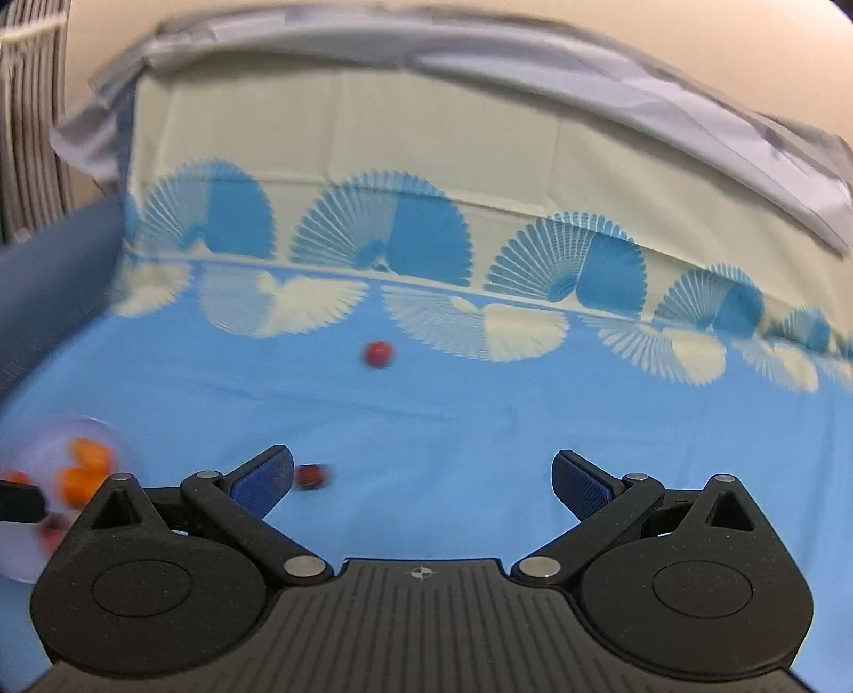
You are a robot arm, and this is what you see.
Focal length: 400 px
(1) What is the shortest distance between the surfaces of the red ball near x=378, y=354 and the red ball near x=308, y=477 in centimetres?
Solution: 15.9 centimetres
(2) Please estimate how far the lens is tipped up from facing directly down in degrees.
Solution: 55 degrees
